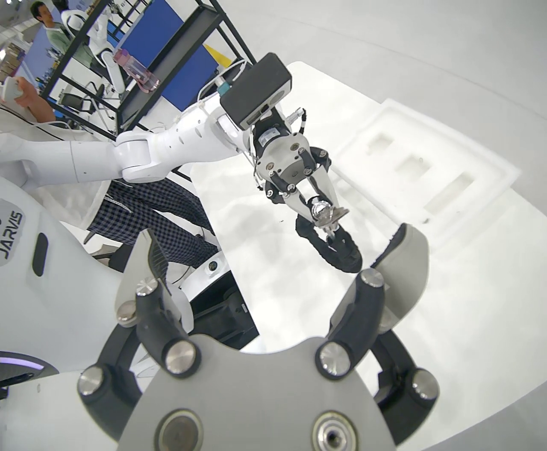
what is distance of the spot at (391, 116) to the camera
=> approximately 449 millimeters
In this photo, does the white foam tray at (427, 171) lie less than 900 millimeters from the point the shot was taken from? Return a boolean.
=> true
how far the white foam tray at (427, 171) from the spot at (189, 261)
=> approximately 1097 millimeters
